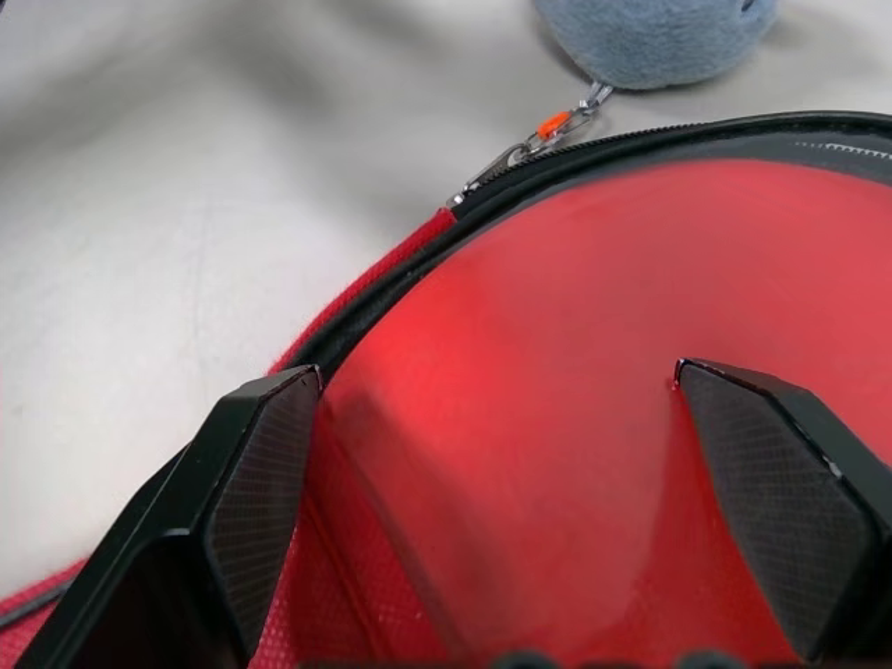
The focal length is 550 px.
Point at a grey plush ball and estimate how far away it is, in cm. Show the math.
Pixel: (714, 28)
Endpoints: (562, 44), (754, 44)
Size in the image = 754 - 562 = 192 px
Physical size ≈ 5.4 cm
Depth = focal length · physical size / size in the image = 550 · 5.4 / 192 = 15.5 cm
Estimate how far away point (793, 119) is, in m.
0.14
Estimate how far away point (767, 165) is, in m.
0.12
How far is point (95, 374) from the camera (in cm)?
13.5
